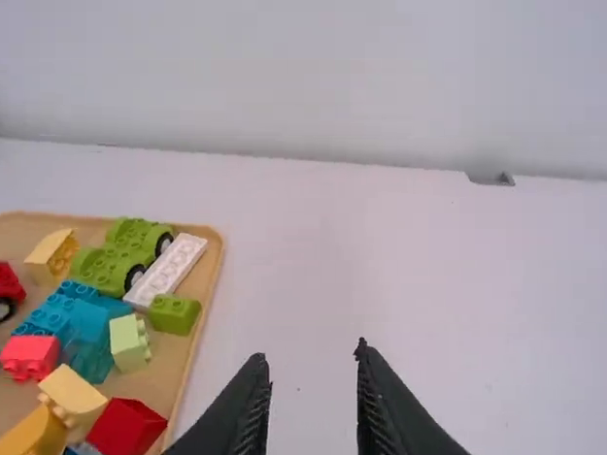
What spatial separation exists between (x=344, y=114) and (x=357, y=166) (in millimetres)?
76

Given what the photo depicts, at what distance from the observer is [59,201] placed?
46.0 centimetres

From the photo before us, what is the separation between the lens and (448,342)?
33.5 cm

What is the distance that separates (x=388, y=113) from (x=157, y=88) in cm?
32.4

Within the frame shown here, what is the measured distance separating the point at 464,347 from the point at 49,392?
32.3 cm

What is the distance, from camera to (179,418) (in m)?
0.276

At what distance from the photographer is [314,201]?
0.485 m

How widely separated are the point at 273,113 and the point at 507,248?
0.355 m

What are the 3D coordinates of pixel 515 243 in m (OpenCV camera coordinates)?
(0.251, 0.018, 0.440)

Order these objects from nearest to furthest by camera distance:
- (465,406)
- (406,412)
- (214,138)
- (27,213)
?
(406,412), (465,406), (27,213), (214,138)

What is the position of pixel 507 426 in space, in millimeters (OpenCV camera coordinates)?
(156, 152, 281)

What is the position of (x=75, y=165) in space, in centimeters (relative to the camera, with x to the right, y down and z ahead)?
(-31.1, -8.5, 52.1)

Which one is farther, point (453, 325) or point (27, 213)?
point (27, 213)

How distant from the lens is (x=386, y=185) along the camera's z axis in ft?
1.704

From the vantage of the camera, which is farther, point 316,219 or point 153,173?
point 153,173

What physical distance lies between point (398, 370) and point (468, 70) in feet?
1.305

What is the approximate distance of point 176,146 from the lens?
58.5cm

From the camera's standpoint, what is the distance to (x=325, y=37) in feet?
1.565

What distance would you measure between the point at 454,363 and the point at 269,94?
406 millimetres

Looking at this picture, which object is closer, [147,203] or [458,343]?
[458,343]

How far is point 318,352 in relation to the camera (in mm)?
323

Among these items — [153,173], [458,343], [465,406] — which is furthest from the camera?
[153,173]

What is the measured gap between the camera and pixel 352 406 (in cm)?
28.9
